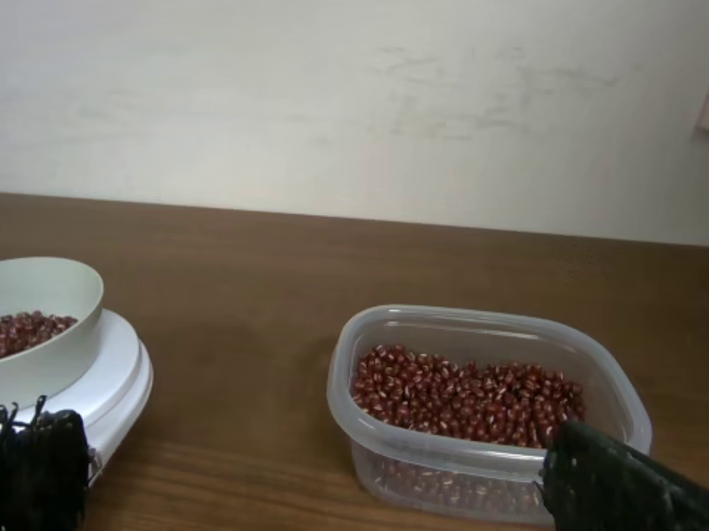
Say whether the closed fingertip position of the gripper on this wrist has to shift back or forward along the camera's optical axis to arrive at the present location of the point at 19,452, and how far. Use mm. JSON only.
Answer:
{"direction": "back", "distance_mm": 23}

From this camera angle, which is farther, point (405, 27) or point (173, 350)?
point (405, 27)

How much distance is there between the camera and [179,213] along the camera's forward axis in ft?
2.042

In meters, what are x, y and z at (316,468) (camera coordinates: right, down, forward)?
(-0.023, 0.124, 0.292)

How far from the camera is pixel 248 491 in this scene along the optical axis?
27.4 centimetres

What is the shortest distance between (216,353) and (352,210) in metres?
0.307

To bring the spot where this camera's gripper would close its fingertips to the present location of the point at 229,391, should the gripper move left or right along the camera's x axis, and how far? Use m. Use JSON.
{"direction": "left", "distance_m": 0.085}

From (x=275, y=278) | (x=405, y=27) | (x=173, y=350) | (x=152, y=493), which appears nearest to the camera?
(x=152, y=493)

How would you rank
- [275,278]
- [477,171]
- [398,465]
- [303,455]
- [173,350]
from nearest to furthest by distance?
[398,465] < [303,455] < [173,350] < [275,278] < [477,171]

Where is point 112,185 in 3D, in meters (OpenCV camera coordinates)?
(-0.333, -0.111, 0.638)

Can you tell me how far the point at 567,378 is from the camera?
30.5 centimetres

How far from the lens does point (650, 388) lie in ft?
1.235

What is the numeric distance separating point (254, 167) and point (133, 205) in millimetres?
180

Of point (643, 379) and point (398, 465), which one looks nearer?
point (398, 465)

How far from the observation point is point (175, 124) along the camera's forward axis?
1.949ft

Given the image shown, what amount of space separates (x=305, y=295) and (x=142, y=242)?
0.720 ft

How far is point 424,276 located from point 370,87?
0.758 ft

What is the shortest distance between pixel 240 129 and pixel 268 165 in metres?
0.057

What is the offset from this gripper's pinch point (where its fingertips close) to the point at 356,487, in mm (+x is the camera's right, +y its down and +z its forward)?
(7, 96, 188)

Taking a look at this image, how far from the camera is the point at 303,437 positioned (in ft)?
1.027

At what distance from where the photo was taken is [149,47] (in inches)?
21.83

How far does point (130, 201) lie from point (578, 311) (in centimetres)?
56.8

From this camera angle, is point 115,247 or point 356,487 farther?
point 115,247

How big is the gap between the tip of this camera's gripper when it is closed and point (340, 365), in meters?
0.171

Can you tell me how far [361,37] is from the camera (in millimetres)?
537

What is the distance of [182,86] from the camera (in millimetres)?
572

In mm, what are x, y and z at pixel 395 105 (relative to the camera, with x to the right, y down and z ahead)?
(47, -188, 566)
